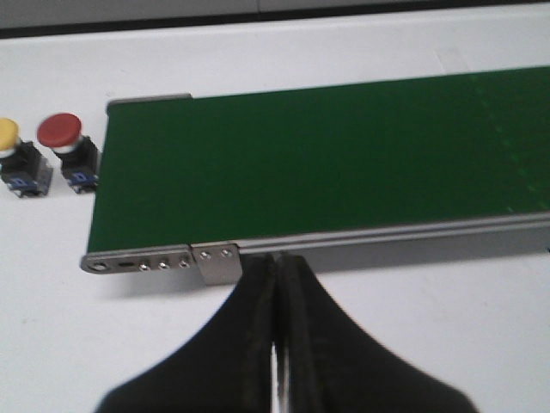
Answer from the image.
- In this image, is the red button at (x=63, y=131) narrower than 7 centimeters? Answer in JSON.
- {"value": true}
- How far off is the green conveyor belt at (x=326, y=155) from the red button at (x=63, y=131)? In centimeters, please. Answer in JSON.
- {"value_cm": 23.1}
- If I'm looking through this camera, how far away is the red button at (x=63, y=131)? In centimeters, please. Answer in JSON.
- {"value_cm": 37.1}
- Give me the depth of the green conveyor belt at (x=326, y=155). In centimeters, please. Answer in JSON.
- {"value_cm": 35.3}
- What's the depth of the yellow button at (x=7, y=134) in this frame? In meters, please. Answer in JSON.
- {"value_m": 0.371}
